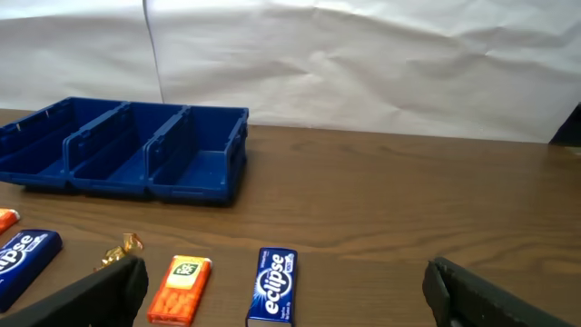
Can you tell me the distance from the gripper's fingers to the blue three-compartment tray seen at (105, 146)?
A: 16.4 inches B: 9.6 inches
Answer: A
